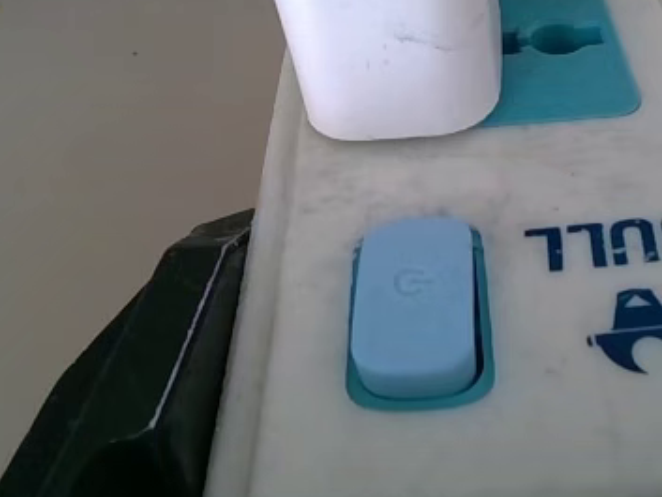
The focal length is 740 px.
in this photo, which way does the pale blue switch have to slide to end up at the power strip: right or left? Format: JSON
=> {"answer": "right"}
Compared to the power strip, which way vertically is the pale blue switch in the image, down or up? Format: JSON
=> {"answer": "down"}
